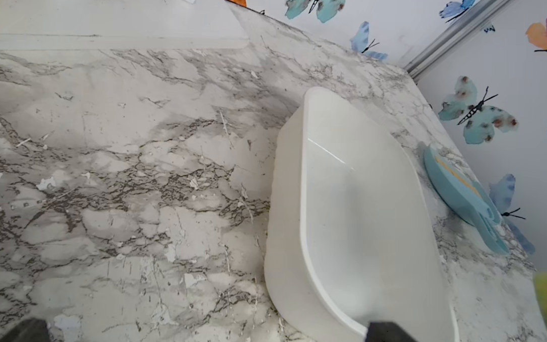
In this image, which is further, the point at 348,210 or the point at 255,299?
the point at 348,210

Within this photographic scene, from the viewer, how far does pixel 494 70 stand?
2.549ft

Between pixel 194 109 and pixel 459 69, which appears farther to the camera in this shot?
pixel 459 69

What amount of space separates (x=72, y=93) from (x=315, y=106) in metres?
0.251

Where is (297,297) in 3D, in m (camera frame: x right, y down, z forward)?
(0.014, 0.082, 0.251)

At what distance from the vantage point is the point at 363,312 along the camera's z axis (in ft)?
1.136

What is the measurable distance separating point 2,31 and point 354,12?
23.45 inches

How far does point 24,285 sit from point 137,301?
69mm

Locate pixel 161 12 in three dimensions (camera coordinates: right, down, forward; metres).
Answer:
(-0.125, -0.165, 0.351)

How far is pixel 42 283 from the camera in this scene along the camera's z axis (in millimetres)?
182

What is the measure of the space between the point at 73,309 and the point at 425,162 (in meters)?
0.558

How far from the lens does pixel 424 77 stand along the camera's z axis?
871 mm

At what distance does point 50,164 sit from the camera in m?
0.213

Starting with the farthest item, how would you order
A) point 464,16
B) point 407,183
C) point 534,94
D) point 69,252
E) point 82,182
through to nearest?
point 464,16, point 534,94, point 407,183, point 82,182, point 69,252

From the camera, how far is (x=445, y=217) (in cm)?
56.4

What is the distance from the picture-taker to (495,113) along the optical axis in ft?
2.542

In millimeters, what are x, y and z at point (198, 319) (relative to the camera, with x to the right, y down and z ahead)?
(-54, 97, 239)

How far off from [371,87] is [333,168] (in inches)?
11.06

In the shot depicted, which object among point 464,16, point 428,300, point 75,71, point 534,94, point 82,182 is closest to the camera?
point 82,182

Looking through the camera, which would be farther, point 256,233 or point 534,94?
point 534,94

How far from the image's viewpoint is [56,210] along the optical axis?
8.05 inches

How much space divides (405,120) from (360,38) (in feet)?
0.606

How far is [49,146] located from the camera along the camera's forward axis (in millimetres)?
218
